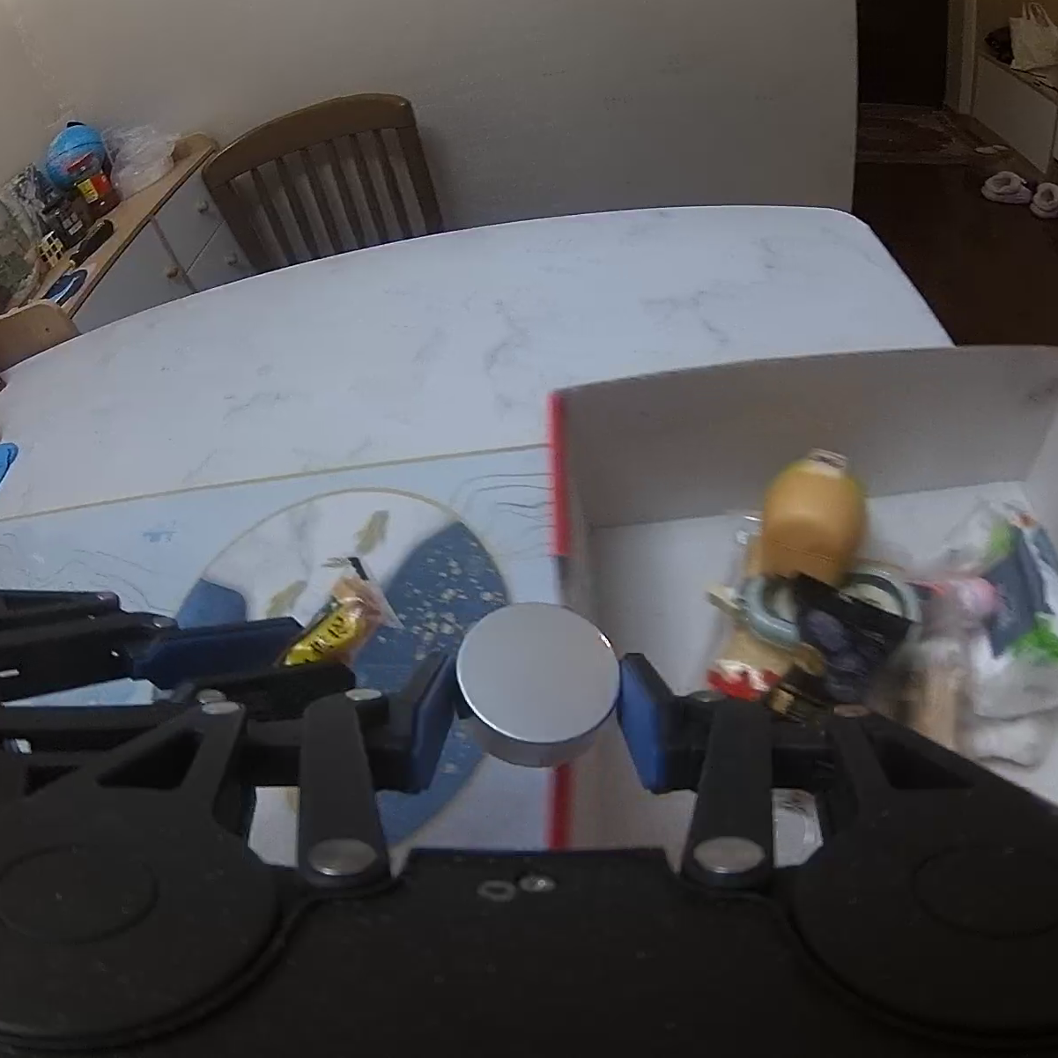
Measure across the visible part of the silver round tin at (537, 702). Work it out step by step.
True span ≈ 3.6 cm
Endpoints: (537, 602), (537, 766)
Span in pixels = 766 − 602 = 164 px
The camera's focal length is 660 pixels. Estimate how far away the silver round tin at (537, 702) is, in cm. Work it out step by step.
Distance = focal length × true span ÷ span in pixels = 660 × 3.6 ÷ 164 = 14.5 cm
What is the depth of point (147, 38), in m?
0.870
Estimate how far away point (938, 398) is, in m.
0.286
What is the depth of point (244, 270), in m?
1.225
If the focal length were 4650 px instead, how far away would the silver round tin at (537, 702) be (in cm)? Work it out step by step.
Distance = focal length × true span ÷ span in pixels = 4650 × 3.6 ÷ 164 = 102.1 cm
